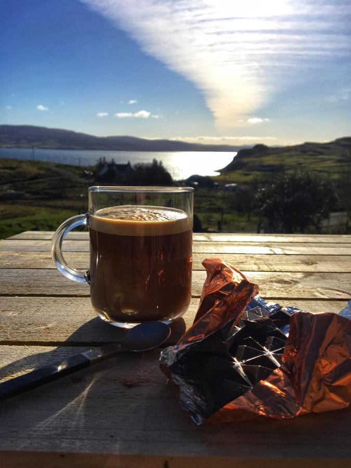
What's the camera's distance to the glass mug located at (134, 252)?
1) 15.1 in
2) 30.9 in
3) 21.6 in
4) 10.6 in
1) 15.1 in

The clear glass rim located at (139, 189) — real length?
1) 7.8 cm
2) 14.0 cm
1) 7.8 cm

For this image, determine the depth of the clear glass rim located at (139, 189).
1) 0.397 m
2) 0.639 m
1) 0.397 m

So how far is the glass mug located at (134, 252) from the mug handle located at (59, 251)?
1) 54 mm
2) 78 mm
2) 78 mm

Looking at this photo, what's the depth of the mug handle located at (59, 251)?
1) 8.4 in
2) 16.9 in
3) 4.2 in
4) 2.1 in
2) 16.9 in

